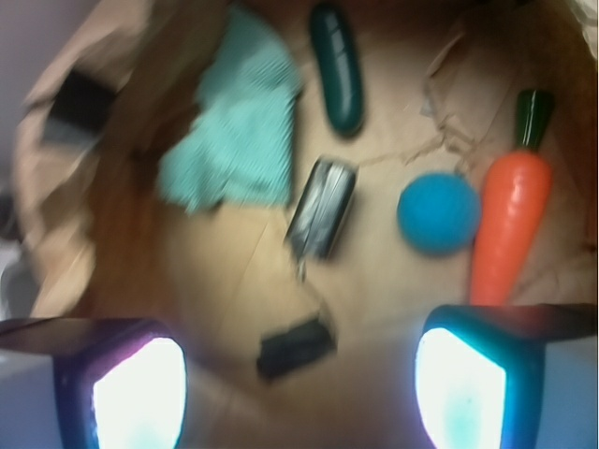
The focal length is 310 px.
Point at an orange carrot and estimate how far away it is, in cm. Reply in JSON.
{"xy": [511, 220], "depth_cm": 13.7}
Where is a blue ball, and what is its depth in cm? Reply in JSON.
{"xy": [438, 214], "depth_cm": 13.8}
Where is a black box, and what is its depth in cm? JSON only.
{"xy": [321, 207], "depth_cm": 15.2}
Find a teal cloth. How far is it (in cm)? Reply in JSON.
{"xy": [234, 122], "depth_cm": 17.0}
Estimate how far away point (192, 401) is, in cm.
21.2
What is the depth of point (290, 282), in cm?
19.2
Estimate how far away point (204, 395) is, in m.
0.209
